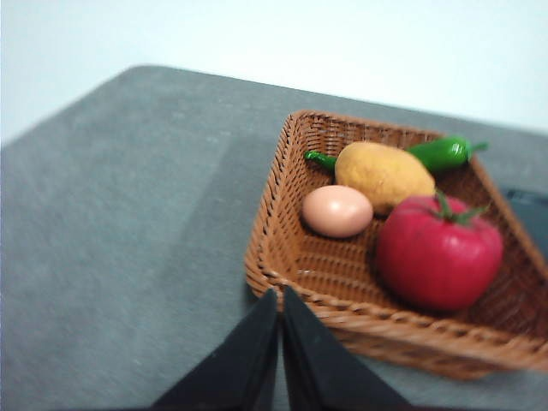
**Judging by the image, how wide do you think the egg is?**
61mm

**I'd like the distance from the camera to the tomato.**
242mm

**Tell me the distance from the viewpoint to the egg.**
308mm

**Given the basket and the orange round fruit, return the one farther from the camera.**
the orange round fruit

